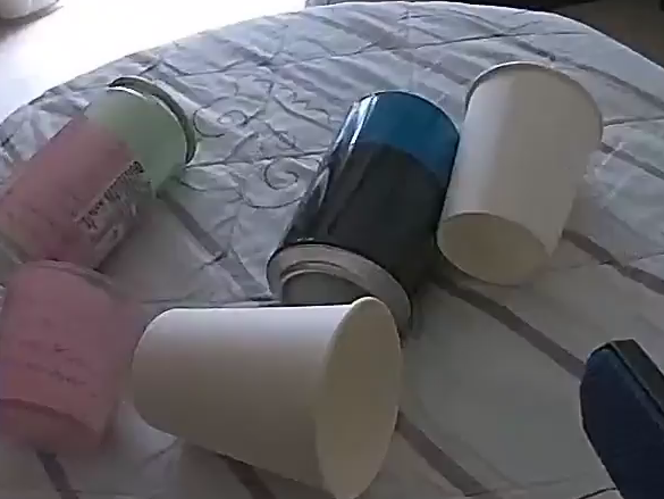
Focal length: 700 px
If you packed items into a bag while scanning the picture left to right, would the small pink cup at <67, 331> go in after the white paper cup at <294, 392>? No
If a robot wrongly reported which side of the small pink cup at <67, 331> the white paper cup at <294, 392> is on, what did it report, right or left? Left
